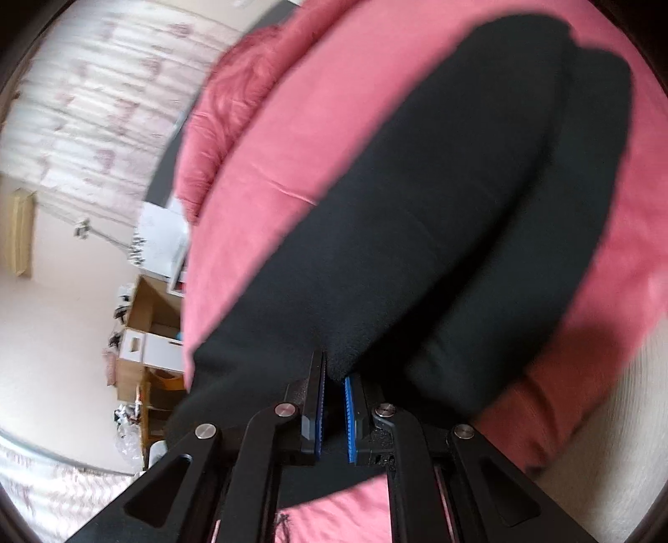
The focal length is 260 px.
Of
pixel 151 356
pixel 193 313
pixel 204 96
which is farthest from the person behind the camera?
pixel 151 356

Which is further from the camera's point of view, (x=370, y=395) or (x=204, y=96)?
(x=204, y=96)

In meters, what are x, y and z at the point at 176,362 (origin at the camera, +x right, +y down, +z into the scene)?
(-0.976, 0.443, 1.351)

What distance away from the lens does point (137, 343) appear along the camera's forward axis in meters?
1.27

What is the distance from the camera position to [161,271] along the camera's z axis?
1.89 meters

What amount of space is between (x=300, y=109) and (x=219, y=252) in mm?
307

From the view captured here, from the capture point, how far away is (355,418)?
73mm

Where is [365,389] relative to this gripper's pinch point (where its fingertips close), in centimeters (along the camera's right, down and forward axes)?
(1.1, -0.1, -4.1)

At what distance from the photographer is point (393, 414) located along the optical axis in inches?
2.82

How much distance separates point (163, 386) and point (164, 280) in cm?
108.9

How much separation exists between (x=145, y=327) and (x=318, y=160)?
1897mm

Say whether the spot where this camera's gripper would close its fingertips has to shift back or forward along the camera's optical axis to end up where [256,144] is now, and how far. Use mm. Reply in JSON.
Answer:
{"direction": "forward", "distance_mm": 445}

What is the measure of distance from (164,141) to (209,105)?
81.0cm

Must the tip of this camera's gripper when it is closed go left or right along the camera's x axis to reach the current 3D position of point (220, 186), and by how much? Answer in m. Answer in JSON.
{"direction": "left", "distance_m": 0.472}

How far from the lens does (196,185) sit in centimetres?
97.2

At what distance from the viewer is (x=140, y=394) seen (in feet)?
3.54

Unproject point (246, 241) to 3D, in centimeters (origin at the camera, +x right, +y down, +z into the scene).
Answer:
(-11.5, -6.6, 32.5)

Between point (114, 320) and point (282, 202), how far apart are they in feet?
7.56

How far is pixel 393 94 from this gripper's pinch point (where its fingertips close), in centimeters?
20.9

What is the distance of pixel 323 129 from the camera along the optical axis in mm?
245

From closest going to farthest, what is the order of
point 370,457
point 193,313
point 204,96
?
1. point 370,457
2. point 193,313
3. point 204,96

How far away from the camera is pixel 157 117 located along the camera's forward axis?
116.3 centimetres

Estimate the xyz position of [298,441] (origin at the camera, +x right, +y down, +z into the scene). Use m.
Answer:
(-0.010, 0.043, 0.065)

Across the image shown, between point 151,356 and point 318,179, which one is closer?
point 318,179

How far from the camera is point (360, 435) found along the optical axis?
0.220 feet

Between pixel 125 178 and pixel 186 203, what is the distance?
42.46 inches

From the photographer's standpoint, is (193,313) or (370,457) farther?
(193,313)
